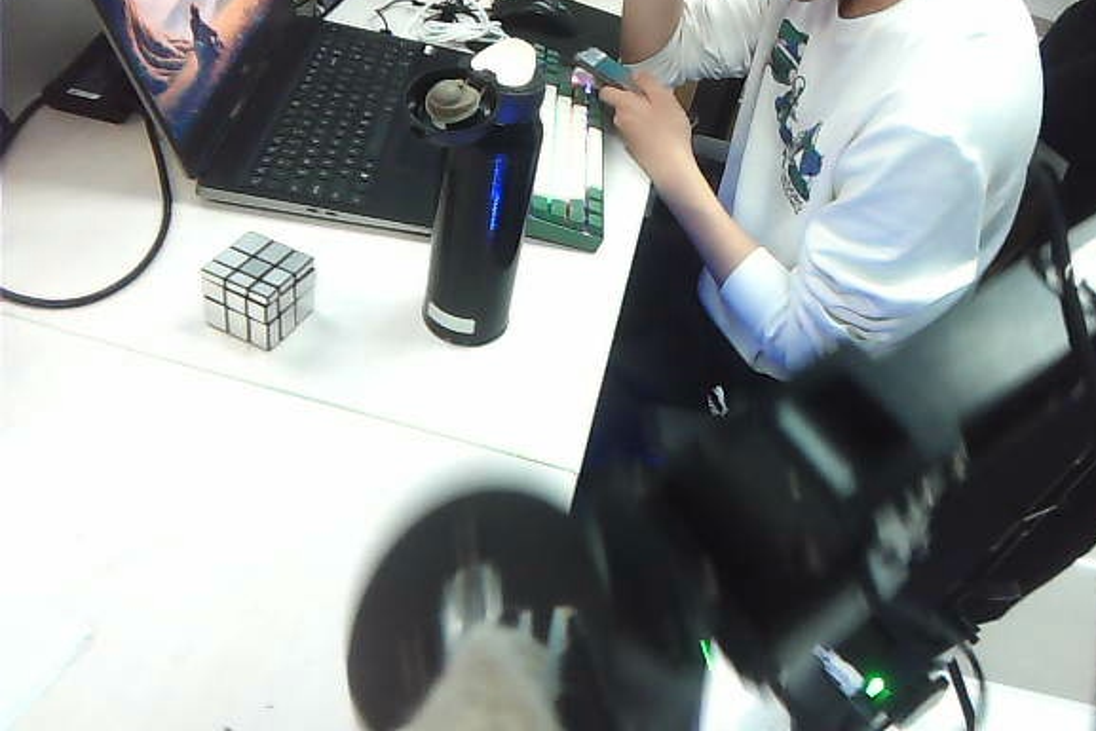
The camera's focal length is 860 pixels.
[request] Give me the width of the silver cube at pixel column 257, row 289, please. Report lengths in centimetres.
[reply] 8.9 centimetres, roughly.
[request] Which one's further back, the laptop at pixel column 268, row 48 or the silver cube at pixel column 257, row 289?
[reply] the laptop
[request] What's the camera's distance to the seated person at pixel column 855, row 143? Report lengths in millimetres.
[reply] That's 843 millimetres.
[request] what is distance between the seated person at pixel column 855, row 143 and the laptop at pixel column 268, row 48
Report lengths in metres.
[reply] Close to 0.652 metres.
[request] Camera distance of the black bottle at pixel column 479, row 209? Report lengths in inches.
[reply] 25.6 inches from the camera.
